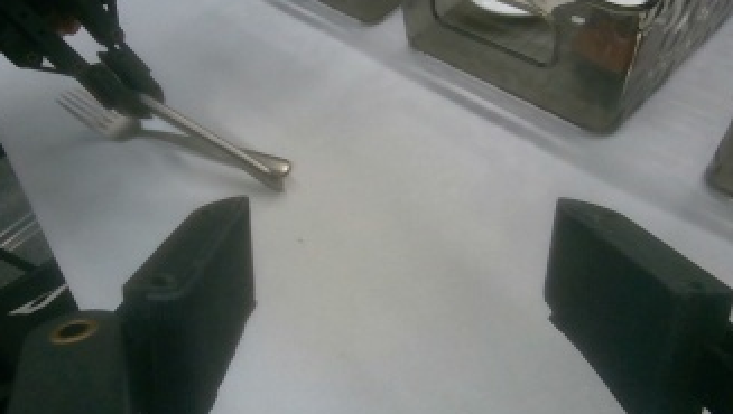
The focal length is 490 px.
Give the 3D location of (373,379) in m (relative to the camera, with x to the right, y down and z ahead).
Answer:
(0.003, 0.073, 0.208)

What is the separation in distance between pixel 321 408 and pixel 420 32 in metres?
0.232

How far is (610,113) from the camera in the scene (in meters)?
0.244

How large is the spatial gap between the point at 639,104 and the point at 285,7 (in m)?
0.277

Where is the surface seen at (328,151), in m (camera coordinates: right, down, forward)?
(-0.023, -0.034, 0.292)

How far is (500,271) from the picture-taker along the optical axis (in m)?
0.225

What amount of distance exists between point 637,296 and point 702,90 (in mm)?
246

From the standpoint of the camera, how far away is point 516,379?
0.646ft

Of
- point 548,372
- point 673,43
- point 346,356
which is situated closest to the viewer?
point 548,372

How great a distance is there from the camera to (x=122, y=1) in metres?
0.463

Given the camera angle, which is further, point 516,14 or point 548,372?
point 516,14

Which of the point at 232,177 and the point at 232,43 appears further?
the point at 232,43

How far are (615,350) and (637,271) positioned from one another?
15mm

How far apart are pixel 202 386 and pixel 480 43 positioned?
9.90 inches

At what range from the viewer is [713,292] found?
67mm

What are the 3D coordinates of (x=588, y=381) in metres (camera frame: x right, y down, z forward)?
(0.086, 0.068, 0.191)

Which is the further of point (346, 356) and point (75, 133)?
point (75, 133)

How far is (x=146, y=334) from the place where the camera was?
67mm

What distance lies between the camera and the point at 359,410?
0.662 ft

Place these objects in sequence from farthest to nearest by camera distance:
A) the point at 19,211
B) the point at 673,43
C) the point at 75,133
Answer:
the point at 19,211 > the point at 75,133 > the point at 673,43

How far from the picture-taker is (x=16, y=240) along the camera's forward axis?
1.146m

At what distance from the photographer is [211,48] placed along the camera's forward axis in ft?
1.259
